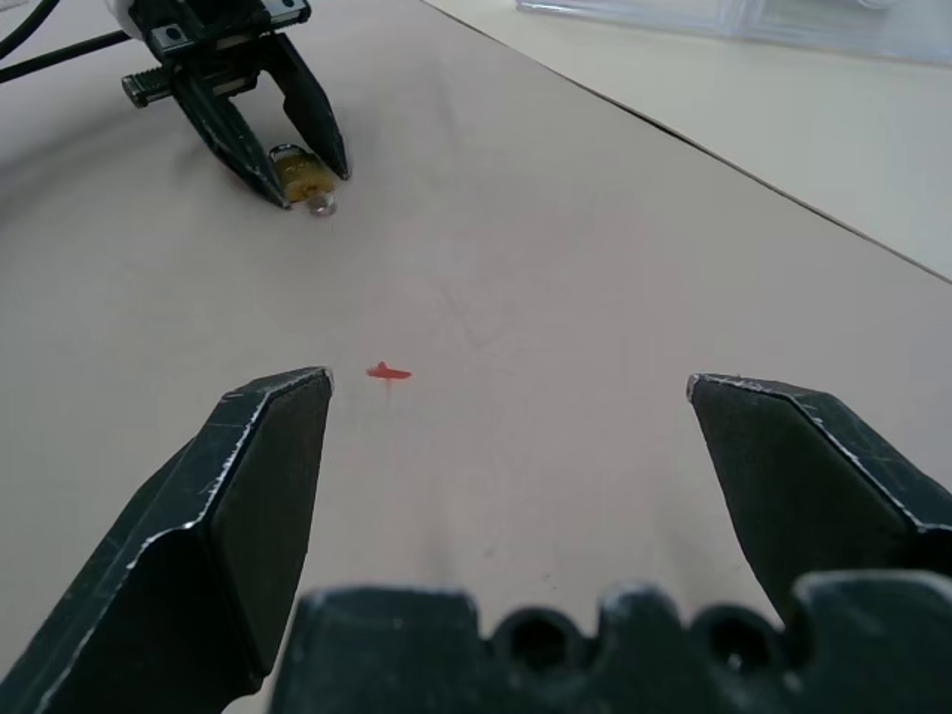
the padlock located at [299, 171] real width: 25 mm
